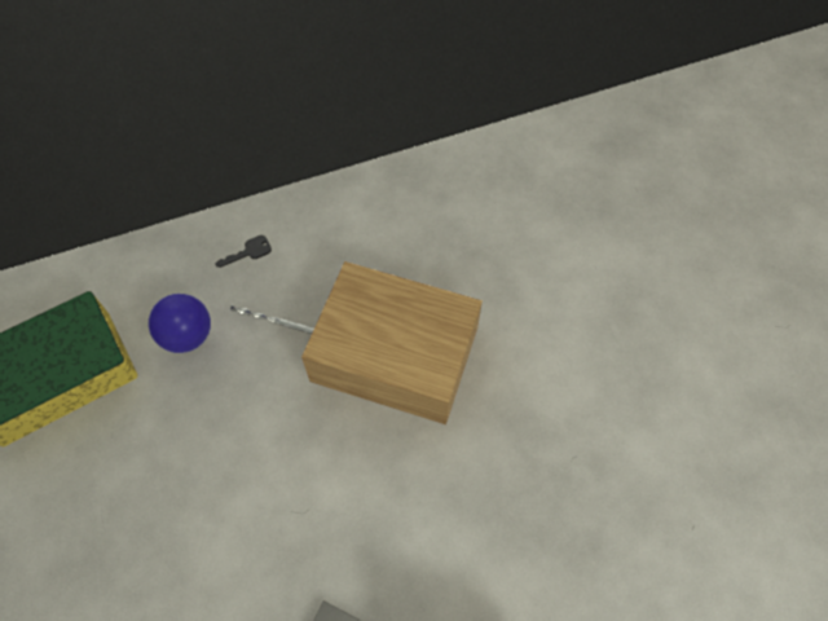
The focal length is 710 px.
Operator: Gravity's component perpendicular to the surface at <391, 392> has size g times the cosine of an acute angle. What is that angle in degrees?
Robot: 90
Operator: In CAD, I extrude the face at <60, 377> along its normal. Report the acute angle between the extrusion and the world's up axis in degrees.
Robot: 0
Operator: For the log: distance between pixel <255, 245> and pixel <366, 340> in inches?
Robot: 5.7
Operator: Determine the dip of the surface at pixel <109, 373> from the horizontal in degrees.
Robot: 88
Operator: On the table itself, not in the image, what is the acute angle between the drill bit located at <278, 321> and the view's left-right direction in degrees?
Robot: 18
